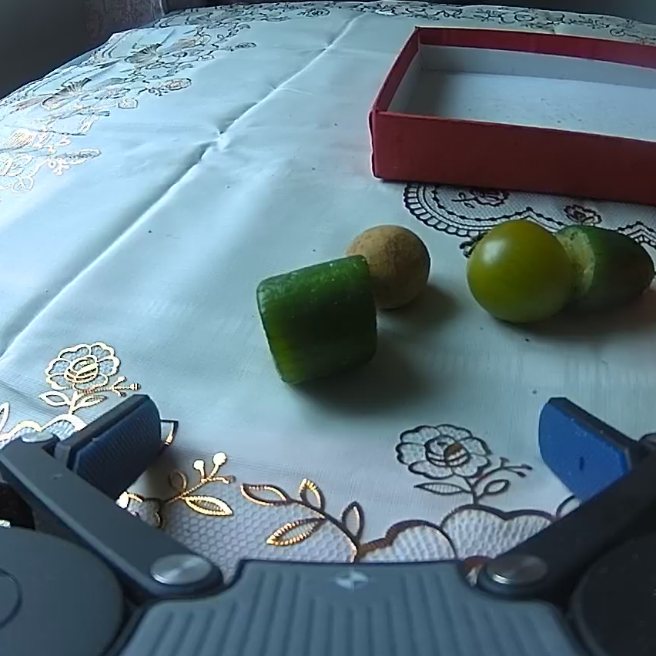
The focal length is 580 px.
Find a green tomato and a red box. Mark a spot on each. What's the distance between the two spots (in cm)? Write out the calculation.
Green tomato: at (518, 272), depth ≈ 17.7 cm
Red box: at (450, 81), depth ≈ 38.7 cm
Gap in the image plane ≈ 13.4 cm
Depth gap = 38.7 − 17.7 = 21.0 cm
Distance = √(gap in the image plane² + depth gap²) = √(13.4² + 21.0²) = 24.9 cm
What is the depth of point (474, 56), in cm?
39.8
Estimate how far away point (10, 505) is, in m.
0.08
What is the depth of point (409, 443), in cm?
15.2
